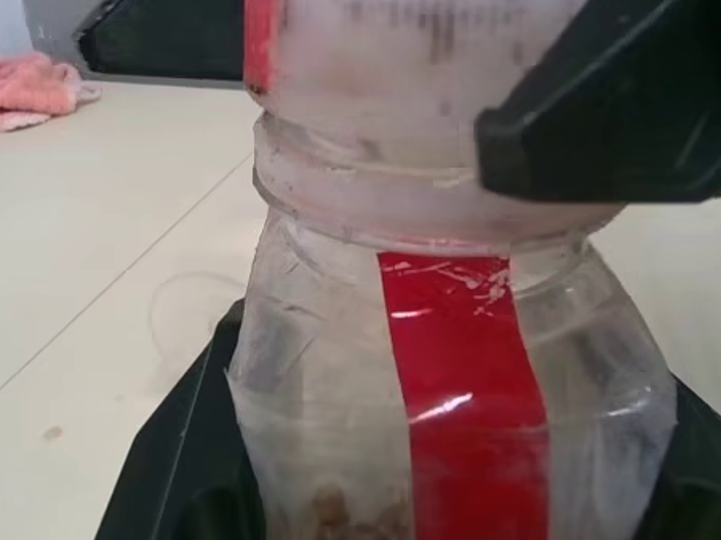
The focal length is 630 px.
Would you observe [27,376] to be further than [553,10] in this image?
Yes

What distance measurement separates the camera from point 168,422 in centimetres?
6.5

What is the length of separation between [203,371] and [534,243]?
0.04 meters

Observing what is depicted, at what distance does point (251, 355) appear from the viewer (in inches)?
2.60

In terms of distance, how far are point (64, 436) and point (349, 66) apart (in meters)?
0.25

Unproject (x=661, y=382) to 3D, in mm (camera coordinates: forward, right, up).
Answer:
(64, 30, -11)

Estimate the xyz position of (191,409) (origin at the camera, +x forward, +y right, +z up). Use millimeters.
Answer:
(66, -18, -14)

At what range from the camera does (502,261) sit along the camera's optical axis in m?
0.06

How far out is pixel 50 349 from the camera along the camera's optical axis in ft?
0.99

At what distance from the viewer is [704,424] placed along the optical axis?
0.07 metres

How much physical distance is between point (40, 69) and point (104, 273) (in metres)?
0.38

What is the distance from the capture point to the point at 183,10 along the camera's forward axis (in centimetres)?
8.2

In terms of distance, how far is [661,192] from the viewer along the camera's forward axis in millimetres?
57

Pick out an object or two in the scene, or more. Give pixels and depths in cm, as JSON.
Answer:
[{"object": "red label strip", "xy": [472, 454], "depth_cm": 5.7}]

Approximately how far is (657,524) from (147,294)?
0.31 meters

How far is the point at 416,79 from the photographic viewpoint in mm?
56

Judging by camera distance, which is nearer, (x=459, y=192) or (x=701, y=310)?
(x=459, y=192)
